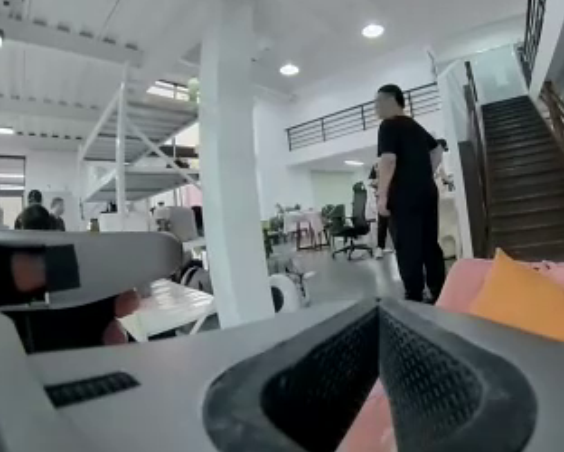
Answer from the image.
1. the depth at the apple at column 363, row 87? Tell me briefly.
There isn't an apple in this view.
2. Is there a person in this image? Return a boolean.
True
3. Pick the nearer of the spot at pixel column 149, row 56 and the spot at pixel column 277, row 235. Tell me briefly.
Going with the spot at pixel column 149, row 56.
